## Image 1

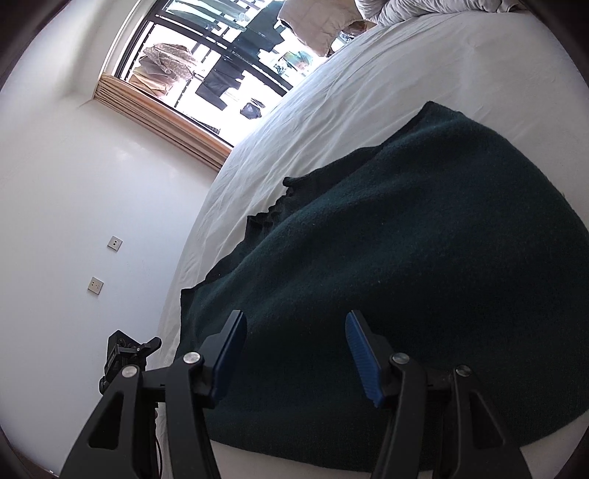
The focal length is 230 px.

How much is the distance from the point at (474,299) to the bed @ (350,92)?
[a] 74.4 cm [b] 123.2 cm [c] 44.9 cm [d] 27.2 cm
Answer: [c]
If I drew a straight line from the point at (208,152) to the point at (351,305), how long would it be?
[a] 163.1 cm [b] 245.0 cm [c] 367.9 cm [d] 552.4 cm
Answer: [b]
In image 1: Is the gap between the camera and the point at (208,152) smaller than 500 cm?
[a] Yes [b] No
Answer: [a]
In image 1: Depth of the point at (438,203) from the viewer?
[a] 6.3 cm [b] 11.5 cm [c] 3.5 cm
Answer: [b]
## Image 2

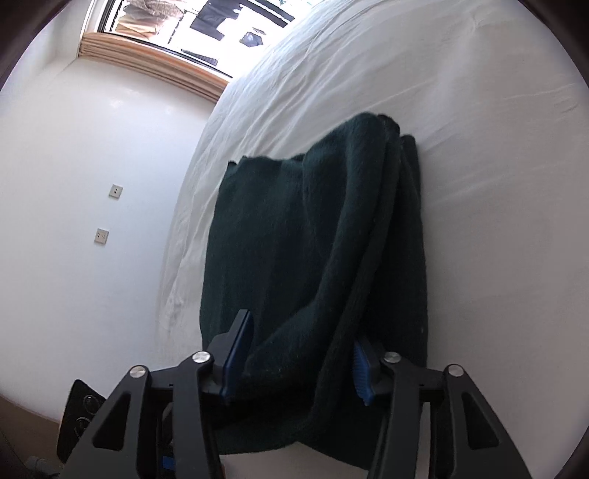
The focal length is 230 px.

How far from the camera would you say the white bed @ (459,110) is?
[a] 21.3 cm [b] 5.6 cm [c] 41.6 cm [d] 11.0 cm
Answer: [d]
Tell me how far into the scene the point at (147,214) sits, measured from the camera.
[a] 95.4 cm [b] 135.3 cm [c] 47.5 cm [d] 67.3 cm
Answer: [b]
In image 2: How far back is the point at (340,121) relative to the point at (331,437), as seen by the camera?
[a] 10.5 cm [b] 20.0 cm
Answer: [a]
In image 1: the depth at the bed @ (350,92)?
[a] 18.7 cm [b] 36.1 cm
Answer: [b]
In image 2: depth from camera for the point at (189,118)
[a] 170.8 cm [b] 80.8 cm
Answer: [a]
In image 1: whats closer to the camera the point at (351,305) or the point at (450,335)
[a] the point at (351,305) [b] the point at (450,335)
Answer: [b]
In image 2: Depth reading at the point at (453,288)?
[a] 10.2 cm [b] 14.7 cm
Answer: [a]
